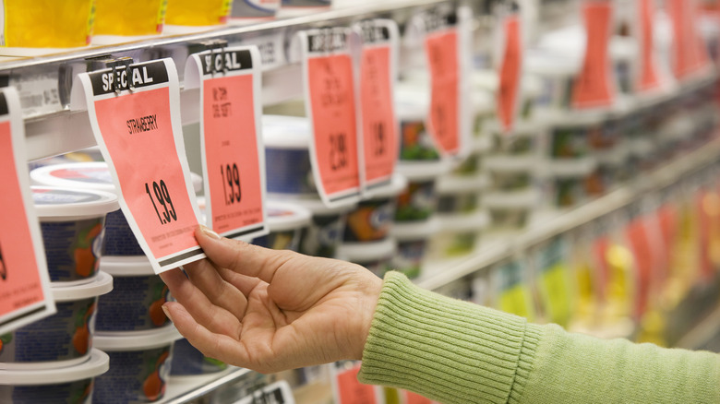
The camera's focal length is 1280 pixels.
the point at (273, 156) or the point at (216, 189) in front:
the point at (216, 189)
farther target (the plastic tub lid at (84, 176), the point at (381, 173)):
the point at (381, 173)
distance camera to the price tag held by hand at (146, 155):
92.6 cm
viewer distance to the point at (124, 100):
91.3 cm
straight-line distance the point at (273, 156) to the price tag held by hand at (146, 155):
28.3 cm
